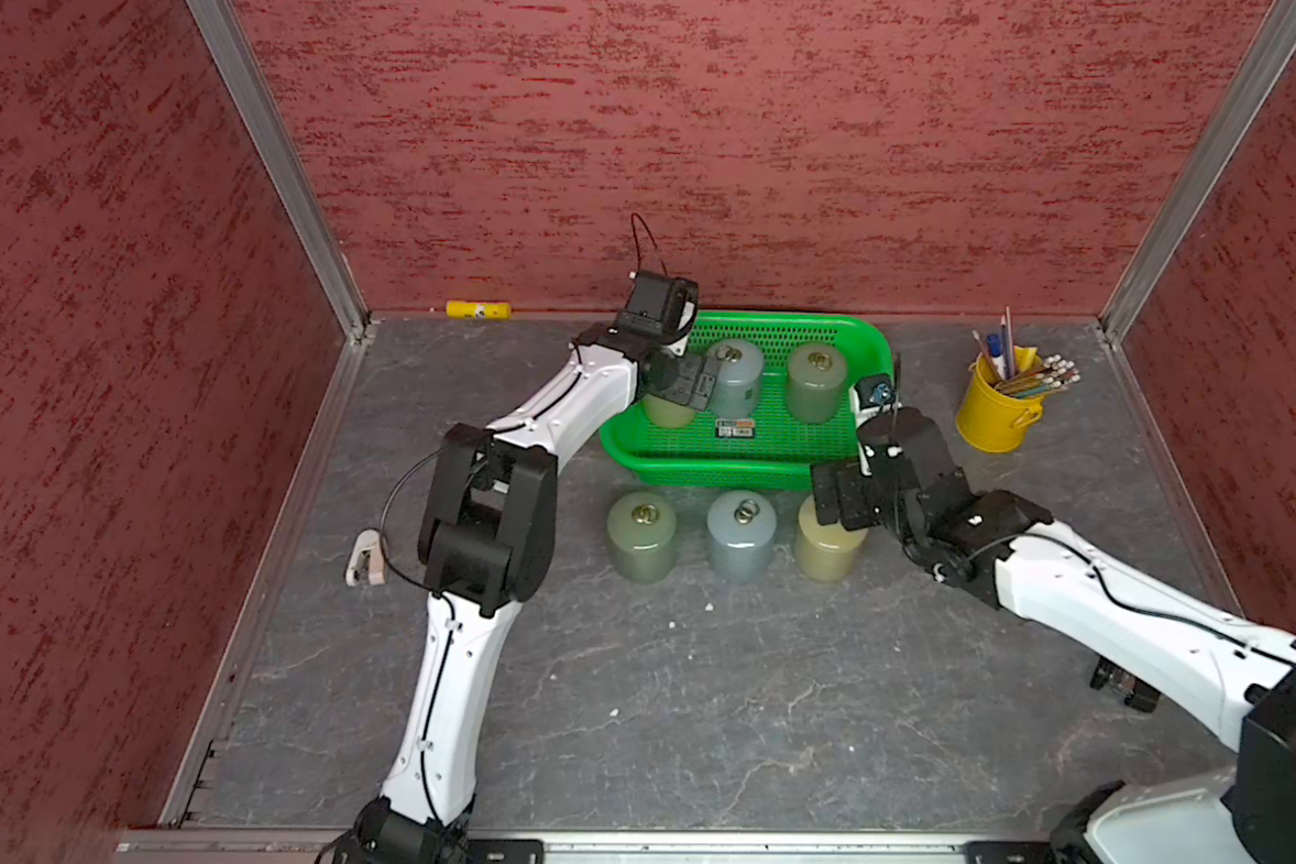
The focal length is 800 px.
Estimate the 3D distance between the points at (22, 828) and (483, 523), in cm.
47.0
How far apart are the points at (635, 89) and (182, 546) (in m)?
0.73
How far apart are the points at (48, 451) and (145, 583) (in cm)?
18.5
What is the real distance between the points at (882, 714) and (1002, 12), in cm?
79.1
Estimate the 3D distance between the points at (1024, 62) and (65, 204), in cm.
99.9
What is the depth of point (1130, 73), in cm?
96.1
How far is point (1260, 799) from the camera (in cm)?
44.7
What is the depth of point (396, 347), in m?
1.20
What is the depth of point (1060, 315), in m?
1.26
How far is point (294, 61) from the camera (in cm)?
95.2
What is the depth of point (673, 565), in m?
0.96
